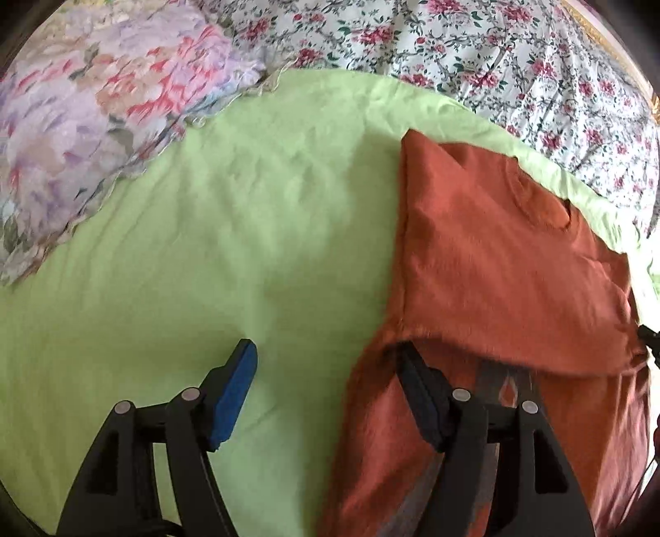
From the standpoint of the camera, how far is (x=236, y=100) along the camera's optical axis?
235 mm

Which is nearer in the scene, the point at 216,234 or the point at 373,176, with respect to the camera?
the point at 216,234

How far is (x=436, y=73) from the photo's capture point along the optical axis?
0.839ft

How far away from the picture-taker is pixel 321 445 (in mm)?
99

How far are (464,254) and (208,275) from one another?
0.498 feet

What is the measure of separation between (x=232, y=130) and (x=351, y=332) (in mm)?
222

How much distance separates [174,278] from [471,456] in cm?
16.1

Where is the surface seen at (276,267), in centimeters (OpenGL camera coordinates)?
(-2.9, 0.7, -14.7)

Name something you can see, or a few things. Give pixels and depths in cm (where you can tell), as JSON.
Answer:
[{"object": "pastel floral pillow", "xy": [91, 108]}, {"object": "light green sheet", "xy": [206, 248], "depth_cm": 14.6}, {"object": "rust-orange sweater", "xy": [495, 256]}]

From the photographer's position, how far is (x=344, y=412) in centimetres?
10.8

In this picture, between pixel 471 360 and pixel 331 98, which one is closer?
pixel 471 360

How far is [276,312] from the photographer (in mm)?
132

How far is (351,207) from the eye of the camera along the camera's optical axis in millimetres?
183

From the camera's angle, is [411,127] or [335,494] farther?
[411,127]

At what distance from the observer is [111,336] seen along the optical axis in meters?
0.107

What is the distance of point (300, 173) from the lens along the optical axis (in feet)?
0.638

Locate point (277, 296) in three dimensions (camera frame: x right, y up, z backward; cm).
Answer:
(-2.6, -0.9, -13.7)

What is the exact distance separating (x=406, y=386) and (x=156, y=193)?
0.222 meters
